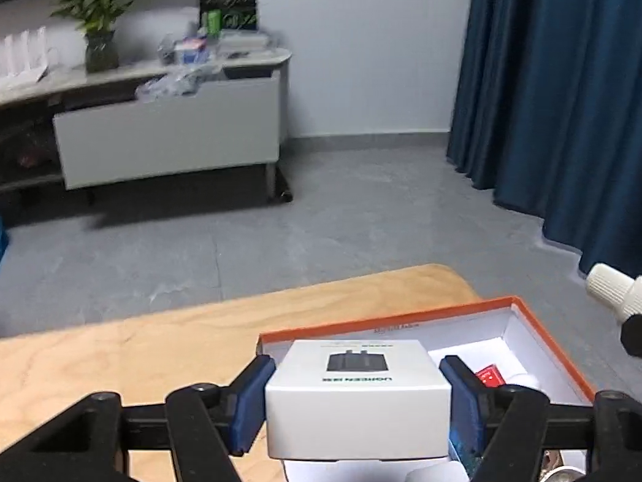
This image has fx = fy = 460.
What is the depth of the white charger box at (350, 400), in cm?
12.2
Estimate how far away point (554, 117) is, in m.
1.305
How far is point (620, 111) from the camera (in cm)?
103.7
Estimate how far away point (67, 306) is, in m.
0.926
